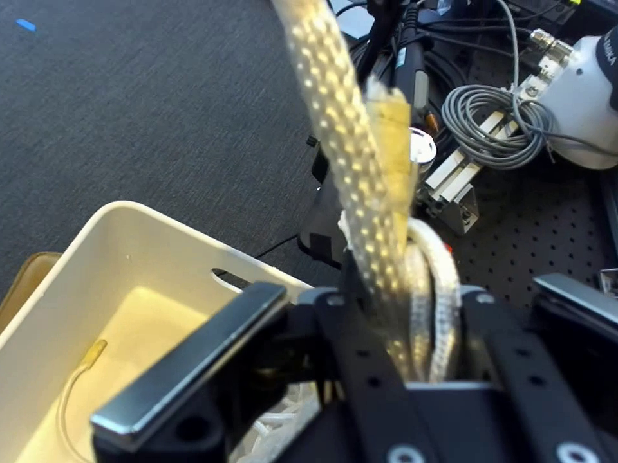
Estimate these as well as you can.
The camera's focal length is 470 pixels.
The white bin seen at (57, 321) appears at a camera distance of 378mm.
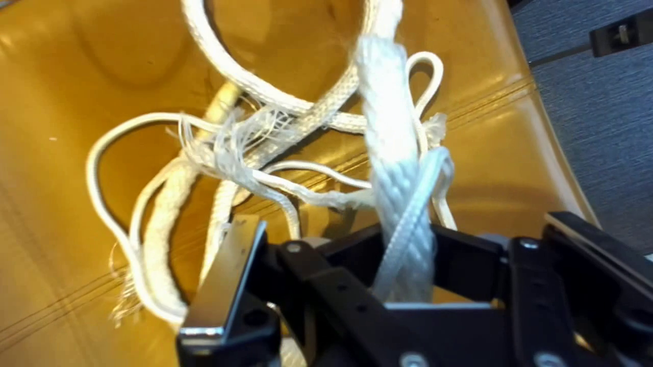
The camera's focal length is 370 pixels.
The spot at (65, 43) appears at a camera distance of 270mm.
